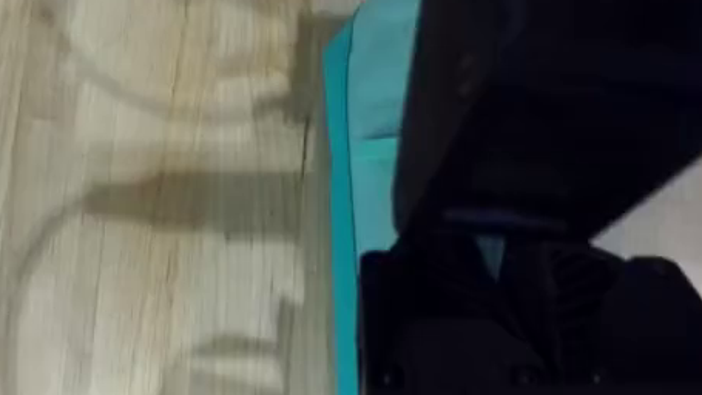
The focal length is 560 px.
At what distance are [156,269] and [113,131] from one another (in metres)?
0.069

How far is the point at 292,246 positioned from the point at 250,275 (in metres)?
0.024

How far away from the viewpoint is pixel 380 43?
23.5 centimetres

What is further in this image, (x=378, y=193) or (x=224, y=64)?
(x=224, y=64)

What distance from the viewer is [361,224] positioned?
23.2 cm

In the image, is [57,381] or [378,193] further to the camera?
[57,381]

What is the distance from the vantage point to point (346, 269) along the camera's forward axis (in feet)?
0.779

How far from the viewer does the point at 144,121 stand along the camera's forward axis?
0.891 feet

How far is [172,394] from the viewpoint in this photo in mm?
260

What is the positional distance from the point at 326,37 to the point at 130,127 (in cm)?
10.6

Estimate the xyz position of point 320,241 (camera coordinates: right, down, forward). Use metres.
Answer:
(-0.015, 0.021, 0.272)

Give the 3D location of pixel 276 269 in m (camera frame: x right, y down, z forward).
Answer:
(-0.035, 0.034, 0.270)

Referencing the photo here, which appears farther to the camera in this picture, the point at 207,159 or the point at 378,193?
the point at 207,159

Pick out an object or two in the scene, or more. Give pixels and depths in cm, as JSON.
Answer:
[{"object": "pouch", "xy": [377, 88], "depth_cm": 23.4}]

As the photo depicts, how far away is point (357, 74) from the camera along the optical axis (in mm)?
242

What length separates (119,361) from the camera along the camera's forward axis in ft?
0.852

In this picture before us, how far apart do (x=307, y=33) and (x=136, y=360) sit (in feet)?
0.582

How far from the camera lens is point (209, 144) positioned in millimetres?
273
